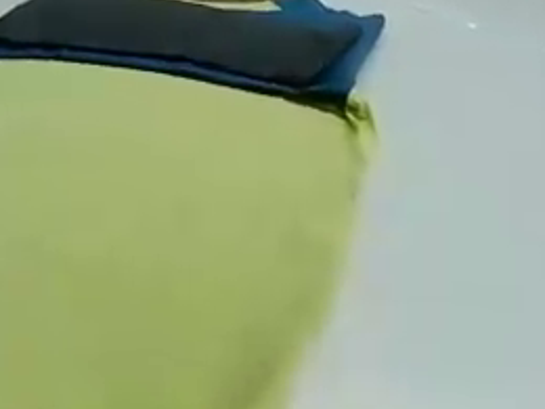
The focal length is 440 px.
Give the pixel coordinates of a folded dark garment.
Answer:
(183, 30)

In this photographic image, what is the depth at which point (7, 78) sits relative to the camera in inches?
10.71

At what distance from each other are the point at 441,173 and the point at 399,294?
0.303 ft

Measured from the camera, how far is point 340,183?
0.218 metres

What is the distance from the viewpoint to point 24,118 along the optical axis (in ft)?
0.777

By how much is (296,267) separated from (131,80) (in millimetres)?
171

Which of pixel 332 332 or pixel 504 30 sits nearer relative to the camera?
pixel 332 332

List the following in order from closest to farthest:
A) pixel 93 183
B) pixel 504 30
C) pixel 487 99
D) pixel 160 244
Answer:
pixel 160 244
pixel 93 183
pixel 487 99
pixel 504 30

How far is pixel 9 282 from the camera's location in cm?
15.7

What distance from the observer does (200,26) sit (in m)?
0.322

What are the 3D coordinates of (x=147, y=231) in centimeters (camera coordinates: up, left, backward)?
(-1.1, 5.3, -18.2)

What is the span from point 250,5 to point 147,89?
6.48 inches

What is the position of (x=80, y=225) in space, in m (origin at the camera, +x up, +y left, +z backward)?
(-0.007, 0.084, -0.181)

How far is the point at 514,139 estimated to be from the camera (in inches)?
11.02

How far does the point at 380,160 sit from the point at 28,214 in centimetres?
18.1

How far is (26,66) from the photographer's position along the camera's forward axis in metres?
0.285

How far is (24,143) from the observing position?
220 mm

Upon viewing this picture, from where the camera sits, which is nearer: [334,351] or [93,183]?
[334,351]
